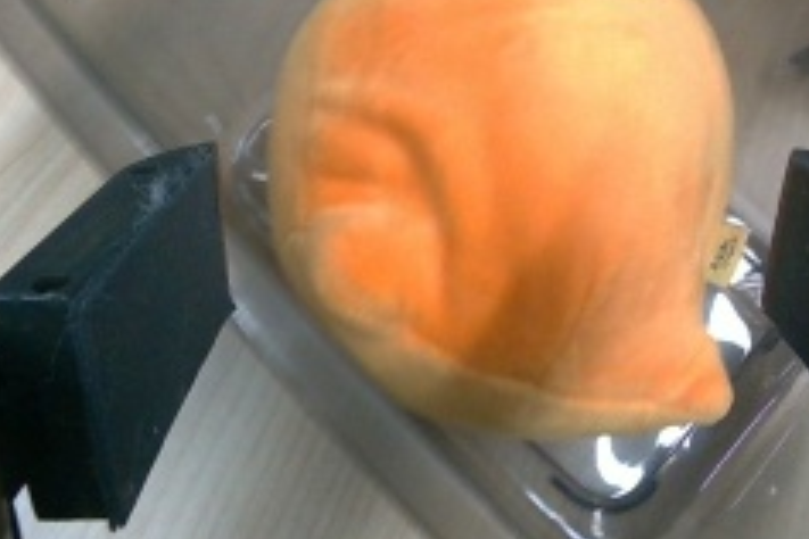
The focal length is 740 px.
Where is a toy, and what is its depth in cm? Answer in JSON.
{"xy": [510, 151], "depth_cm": 15.2}
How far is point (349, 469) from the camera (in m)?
0.233
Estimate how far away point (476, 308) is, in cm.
15.2
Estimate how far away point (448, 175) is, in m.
0.154
